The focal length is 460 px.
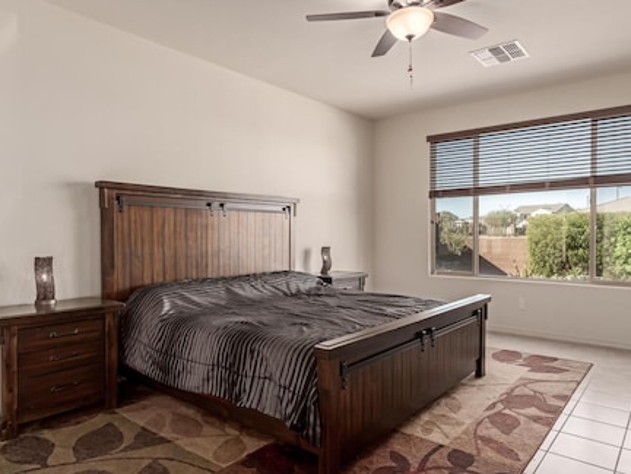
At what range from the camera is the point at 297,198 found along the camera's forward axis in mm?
5401

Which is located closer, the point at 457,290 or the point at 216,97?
the point at 216,97

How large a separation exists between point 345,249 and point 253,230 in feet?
5.73

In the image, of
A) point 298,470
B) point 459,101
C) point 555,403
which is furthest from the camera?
point 459,101

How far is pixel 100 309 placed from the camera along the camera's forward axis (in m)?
3.06

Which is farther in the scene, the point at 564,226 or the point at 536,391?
the point at 564,226

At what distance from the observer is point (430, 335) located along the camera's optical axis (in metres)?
2.93

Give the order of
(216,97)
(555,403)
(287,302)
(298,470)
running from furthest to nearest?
(216,97) > (287,302) > (555,403) > (298,470)

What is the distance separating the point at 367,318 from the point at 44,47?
2969 mm

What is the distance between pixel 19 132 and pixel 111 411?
2007mm

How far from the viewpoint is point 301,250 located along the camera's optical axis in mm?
5479

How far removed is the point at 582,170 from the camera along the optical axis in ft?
16.3

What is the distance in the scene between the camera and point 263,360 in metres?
2.39

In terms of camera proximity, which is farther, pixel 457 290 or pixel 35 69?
pixel 457 290

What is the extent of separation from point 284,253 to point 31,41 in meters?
2.87

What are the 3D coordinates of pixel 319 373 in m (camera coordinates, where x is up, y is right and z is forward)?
(-0.65, 0.02, 2.14)

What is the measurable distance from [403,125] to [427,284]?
87.5 inches

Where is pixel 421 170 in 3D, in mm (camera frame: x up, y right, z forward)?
(895, 1445, 6181)

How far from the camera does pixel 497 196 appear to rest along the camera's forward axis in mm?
5648

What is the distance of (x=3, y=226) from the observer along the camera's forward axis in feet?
10.3

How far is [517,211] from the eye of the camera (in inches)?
216

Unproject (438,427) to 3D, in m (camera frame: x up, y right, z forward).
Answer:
(-1.18, 0.77, 2.76)

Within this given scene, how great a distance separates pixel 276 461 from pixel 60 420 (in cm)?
153
